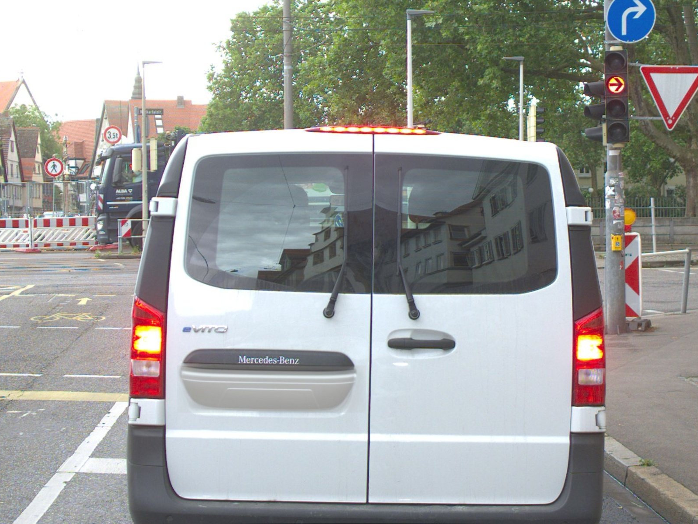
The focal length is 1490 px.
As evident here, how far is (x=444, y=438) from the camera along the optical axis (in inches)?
214

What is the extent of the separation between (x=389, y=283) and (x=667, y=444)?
4.75 m

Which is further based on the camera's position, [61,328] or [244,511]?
[61,328]

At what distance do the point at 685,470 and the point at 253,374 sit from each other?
4050 mm

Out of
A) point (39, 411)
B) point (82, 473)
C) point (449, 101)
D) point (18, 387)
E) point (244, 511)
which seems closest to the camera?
point (244, 511)

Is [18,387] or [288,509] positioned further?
[18,387]

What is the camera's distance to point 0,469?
8.97m

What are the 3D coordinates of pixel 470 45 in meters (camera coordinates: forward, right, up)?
(49.14, 4.01, 7.08)

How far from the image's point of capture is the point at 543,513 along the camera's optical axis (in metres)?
5.48

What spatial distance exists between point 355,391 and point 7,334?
12300mm

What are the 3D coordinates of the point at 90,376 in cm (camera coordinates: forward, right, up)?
(1347, -233, -102)

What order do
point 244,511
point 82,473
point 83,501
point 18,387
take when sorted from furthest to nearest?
point 18,387 → point 82,473 → point 83,501 → point 244,511

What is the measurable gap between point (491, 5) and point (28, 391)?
31314mm

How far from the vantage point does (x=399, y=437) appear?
5426 mm

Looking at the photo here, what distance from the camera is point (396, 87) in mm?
47757

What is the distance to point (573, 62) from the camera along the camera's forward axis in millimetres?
49030

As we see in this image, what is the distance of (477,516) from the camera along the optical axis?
5.48 m

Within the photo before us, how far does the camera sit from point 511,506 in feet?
17.9

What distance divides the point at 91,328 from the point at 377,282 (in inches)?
521

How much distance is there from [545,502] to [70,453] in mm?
4760

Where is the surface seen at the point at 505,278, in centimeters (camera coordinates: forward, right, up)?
(547, 57, -6)

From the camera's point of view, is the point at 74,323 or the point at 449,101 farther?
the point at 449,101

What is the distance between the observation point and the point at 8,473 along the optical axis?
8798 mm
